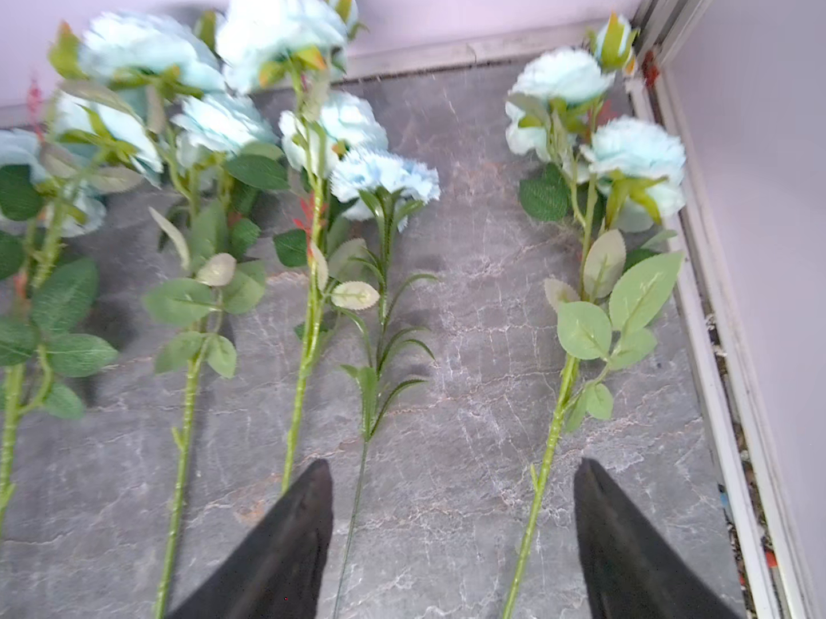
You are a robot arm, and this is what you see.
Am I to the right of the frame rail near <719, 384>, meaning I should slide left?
No.
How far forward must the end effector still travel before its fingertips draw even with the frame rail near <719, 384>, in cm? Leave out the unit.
15.2
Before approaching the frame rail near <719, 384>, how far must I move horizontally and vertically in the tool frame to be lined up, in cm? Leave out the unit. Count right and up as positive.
19.2, -10.5
